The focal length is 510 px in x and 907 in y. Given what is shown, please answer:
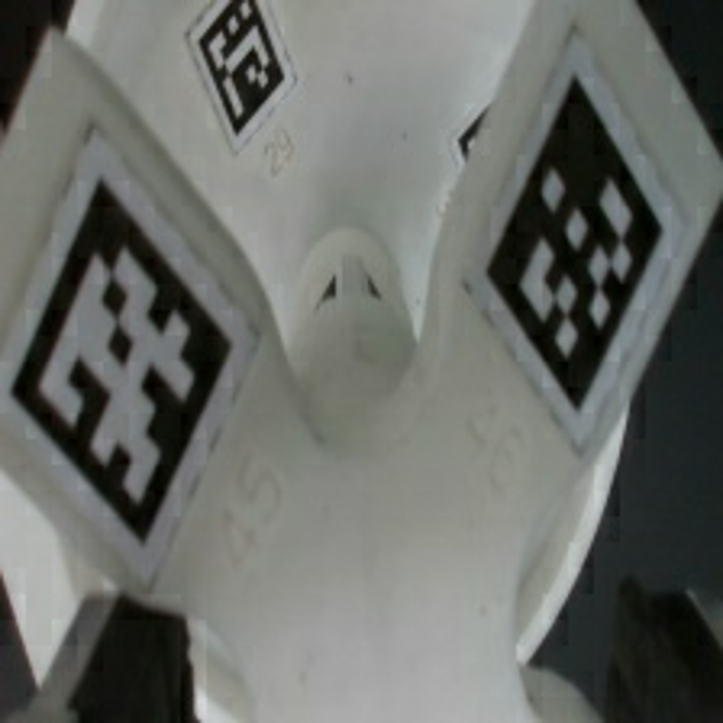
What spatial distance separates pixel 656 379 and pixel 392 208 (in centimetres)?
11.2

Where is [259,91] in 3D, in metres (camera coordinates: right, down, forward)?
(-0.036, -0.050, 0.173)

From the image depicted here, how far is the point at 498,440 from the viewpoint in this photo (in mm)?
75

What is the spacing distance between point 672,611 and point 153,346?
0.076 m

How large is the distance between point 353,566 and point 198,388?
0.026 meters

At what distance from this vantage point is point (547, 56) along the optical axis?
69mm

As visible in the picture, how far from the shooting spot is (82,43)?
0.157 m

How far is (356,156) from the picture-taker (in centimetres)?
17.8

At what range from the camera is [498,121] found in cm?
7.2

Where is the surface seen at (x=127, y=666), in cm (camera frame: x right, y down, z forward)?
(-3.0, 2.2, 6.5)

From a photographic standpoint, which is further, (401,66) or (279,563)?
(401,66)

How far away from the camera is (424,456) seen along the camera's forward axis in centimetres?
7.3

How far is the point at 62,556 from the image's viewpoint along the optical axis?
0.581 feet

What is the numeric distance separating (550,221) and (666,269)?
0.019 meters

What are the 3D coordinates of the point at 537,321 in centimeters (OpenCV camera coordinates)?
(2.5, -0.3, 7.3)

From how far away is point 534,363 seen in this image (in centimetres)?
7.4

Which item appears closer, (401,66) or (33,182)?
(33,182)

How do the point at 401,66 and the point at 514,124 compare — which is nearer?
the point at 514,124

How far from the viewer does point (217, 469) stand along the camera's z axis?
6.9 centimetres

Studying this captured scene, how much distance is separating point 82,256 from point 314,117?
0.119 metres
